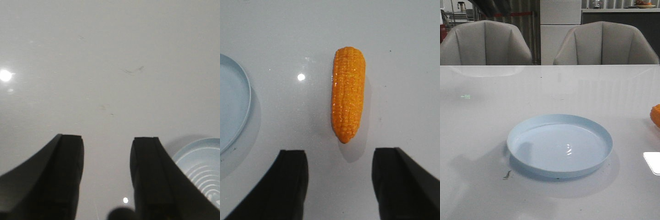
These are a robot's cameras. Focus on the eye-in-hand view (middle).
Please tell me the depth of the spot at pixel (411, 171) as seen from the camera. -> 8.8 cm from the camera.
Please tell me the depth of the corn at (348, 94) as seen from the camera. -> 28.2 cm from the camera.
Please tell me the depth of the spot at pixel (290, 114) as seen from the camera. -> 32.3 cm from the camera.
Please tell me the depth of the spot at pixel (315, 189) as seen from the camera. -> 28.1 cm from the camera.
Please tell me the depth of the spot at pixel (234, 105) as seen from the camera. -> 33.3 cm from the camera.
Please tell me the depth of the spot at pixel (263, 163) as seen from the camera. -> 29.7 cm from the camera.
